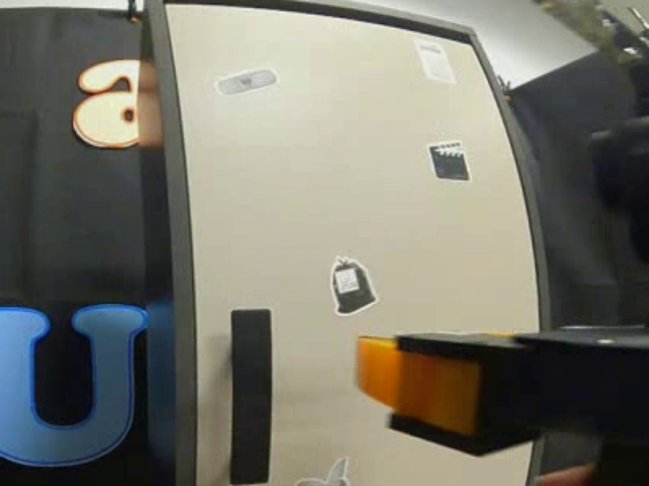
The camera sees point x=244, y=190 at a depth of forty-two centimetres.
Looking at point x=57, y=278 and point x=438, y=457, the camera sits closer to point x=438, y=457.
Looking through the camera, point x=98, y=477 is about sixty-eight centimetres away.
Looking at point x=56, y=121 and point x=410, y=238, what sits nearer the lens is point x=410, y=238.
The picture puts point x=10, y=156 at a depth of seventy-six centimetres.
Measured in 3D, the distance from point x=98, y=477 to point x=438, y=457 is fifty-five centimetres.
